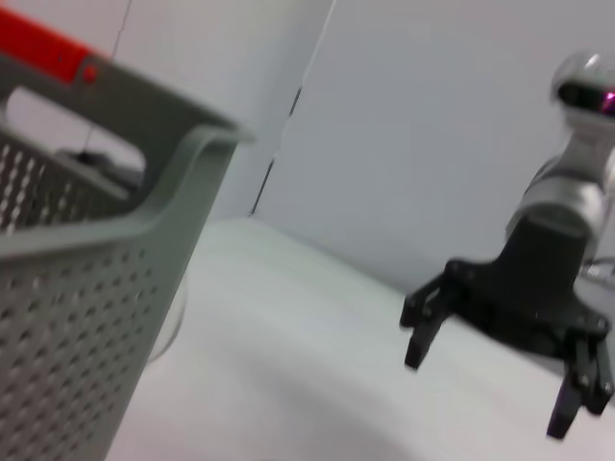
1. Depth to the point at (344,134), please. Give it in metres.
roughly 0.867 metres
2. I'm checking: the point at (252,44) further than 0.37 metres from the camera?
yep
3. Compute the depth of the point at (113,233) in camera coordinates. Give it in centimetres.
roughly 19.6 centimetres
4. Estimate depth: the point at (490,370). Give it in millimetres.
roughly 674 millimetres
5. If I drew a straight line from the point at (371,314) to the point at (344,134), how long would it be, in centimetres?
roughly 29.9 centimetres
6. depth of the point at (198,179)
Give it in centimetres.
roughly 23.9 centimetres
